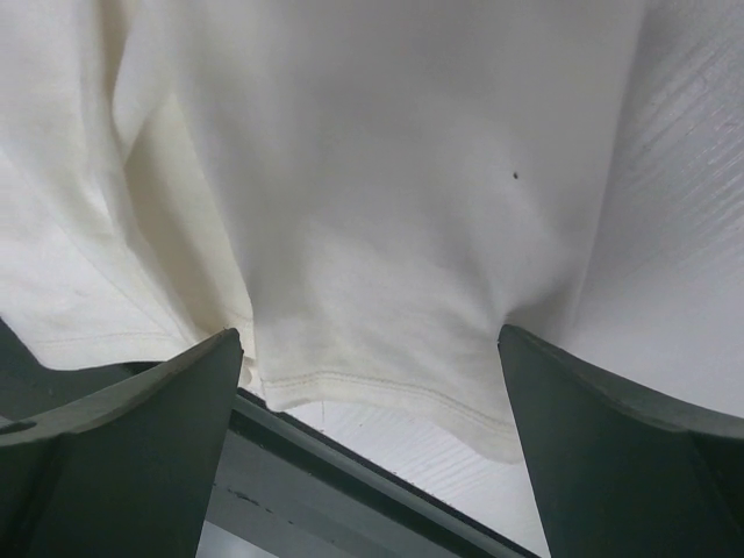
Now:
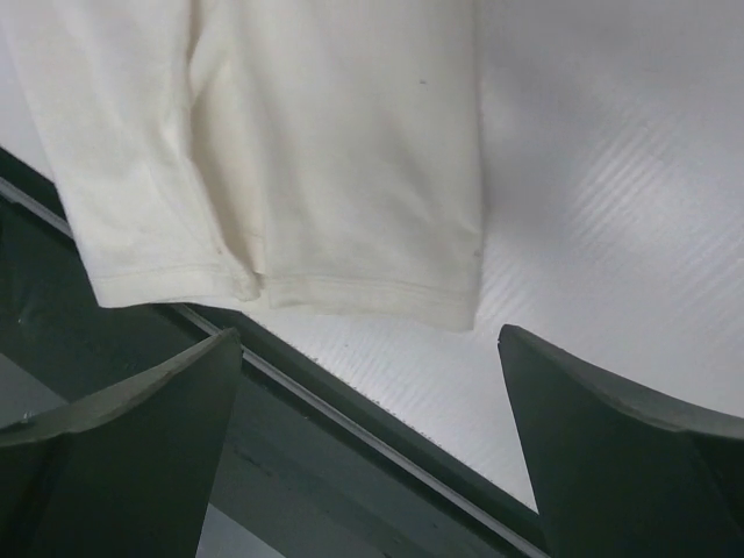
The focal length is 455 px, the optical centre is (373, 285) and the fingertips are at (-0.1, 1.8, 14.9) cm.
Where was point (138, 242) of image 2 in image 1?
[79, 306]
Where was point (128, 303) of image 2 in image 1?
[79, 366]
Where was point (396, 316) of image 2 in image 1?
[430, 420]
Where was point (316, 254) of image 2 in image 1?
[327, 349]
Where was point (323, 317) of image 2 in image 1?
[332, 403]
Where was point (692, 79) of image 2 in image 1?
out of view
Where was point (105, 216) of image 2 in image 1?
[19, 279]
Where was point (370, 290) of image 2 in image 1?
[398, 393]
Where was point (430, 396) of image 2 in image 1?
[457, 477]
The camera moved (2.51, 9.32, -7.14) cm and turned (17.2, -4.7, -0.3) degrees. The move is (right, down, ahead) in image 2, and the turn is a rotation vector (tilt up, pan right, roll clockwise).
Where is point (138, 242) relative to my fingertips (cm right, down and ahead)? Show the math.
In image 1: (79, 306)
Lens distortion: small
Corrected for the turn = (79, 306) rotated by (-17.2, 4.7, 0.3) degrees = (114, 443)
Shift in y = 443 − 242 = 201 px
Pixels from centre = 443 − 285 = 158 px
Depth = (focal length × move down − pixels from centre × move ahead) ÷ shift = (455 × 9.32 − 158 × (-7.14)) ÷ 201 = (4240.6 − (-1128.12)) ÷ 201 = 5368.72 ÷ 201 = 26.7 cm
Right of the camera = (x − centre x) × depth ÷ focal length = (138 − 373) × 26.7 ÷ 455 = -13.8 cm
Down from the camera = (y − centre y) × depth ÷ focal length = (242 − 285) × 26.7 ÷ 455 = -2.5 cm
Offset = (right, down, depth) − fingertips = (-13.8, -2.5, 26.7) − (-0.1, 1.8, 14.9) = (-13.7, -4.3, 11.8) cm
If I closed now, would that point be between the fingertips? no
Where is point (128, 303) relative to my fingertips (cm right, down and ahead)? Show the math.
In image 1: (79, 366)
Lens distortion: small
Corrected for the turn = (79, 366) rotated by (-17.2, 4.7, 0.3) degrees = (102, 510)
Shift in y = 510 − 303 = 207 px
Pixels from centre = 510 − 285 = 225 px
Depth = (focal length × move down − pixels from centre × move ahead) ÷ shift = (455 × 9.32 − 225 × (-7.14)) ÷ 207 = (4240.6 − (-1606.5)) ÷ 207 = 5847.1 ÷ 207 = 28.2 cm
Right of the camera ≈ -15.3 cm
Down from the camera ≈ 1.2 cm
Offset = (right, down, depth) − fingertips = (-15.3, 1.2, 28.2) − (-0.1, 1.8, 14.9) = (-15.2, -0.6, 13.3) cm
If I closed now, would that point be between the fingertips? no
